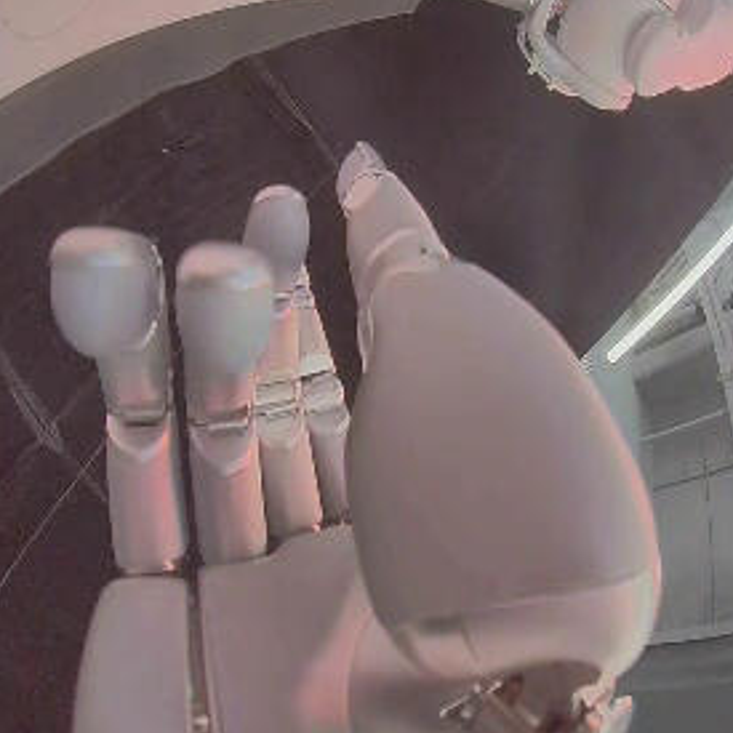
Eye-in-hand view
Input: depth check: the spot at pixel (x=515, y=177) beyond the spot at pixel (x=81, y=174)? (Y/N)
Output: Y.
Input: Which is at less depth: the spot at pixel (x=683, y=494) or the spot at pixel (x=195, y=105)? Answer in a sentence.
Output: The nearer one is the spot at pixel (x=195, y=105).
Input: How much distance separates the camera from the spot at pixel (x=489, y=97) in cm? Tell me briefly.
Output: Around 81.4 centimetres.
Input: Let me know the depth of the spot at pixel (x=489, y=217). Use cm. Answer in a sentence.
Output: That's 100.7 centimetres.
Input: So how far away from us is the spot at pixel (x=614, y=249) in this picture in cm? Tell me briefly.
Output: Somewhere near 96.8 centimetres.
